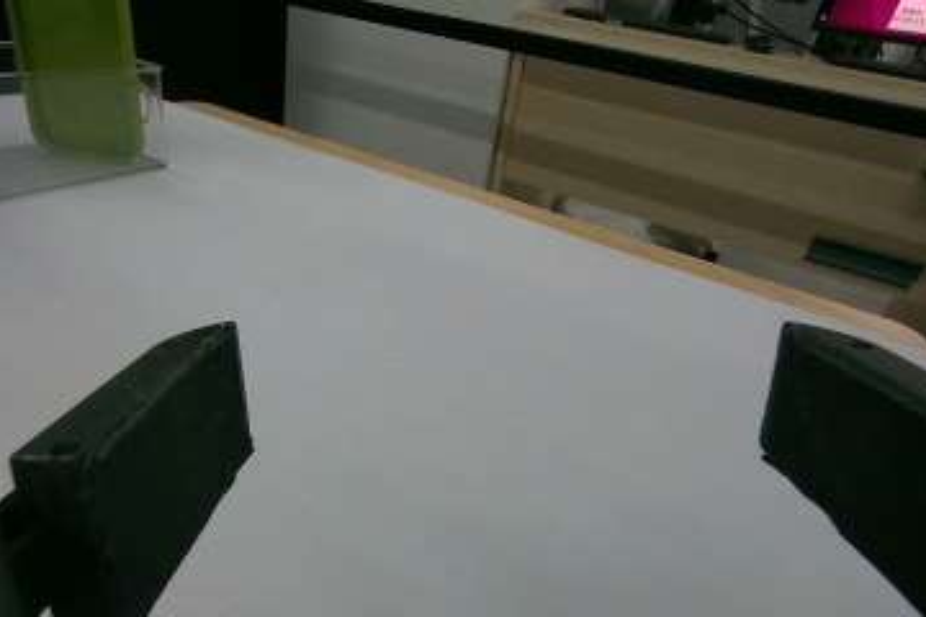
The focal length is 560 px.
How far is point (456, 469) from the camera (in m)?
0.21
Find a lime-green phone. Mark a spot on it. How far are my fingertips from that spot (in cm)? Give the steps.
Where the fingertips would meet: pixel (498, 351), depth: about 11.2 cm
Lime-green phone: pixel (70, 32), depth: about 38.7 cm
Ahead = object depth - fingertip depth = 38.7 - 11.2 = 27.5 cm
Right of the fingertips: about -27.6 cm
Down from the fingertips: about -20.2 cm
Total distance = sqrt(ahead^2 + right^2 + down^2) = sqrt(27.5^2 + (-27.6)^2 + (-20.2)^2) = 43.9 cm
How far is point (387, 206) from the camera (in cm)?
42.8
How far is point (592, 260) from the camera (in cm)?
39.2
